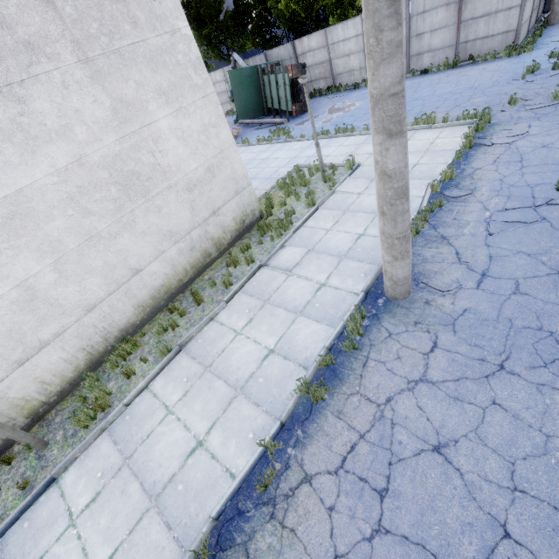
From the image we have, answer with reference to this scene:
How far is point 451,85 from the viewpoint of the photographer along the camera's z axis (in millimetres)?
14094

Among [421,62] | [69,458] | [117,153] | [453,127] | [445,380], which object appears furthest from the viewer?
[421,62]

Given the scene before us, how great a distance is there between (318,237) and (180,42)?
5742 millimetres

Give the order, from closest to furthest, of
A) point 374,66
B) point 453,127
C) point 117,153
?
1. point 374,66
2. point 117,153
3. point 453,127

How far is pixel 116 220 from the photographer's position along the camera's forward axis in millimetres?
6430

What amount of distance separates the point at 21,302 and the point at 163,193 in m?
3.75

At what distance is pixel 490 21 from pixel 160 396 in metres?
22.9

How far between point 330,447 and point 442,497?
4.65ft

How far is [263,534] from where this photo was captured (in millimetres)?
3598

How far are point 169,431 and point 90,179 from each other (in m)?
5.31

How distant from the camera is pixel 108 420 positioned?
5.51m

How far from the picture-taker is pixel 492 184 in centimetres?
732

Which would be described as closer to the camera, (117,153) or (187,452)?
(187,452)

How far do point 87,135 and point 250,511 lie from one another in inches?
286

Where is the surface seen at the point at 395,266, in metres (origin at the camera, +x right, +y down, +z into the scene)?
(2.08, -0.23, 5.03)

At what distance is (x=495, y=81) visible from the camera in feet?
41.2

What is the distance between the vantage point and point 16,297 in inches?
214

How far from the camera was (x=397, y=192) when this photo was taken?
410 cm

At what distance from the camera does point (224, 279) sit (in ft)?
24.7

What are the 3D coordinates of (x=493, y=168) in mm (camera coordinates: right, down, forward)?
(6009, -3121, 7832)

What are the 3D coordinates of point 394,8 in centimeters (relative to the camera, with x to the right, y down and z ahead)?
(117, -276, 284)

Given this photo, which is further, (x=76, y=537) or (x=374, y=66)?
(x=76, y=537)

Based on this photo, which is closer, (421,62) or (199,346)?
(199,346)
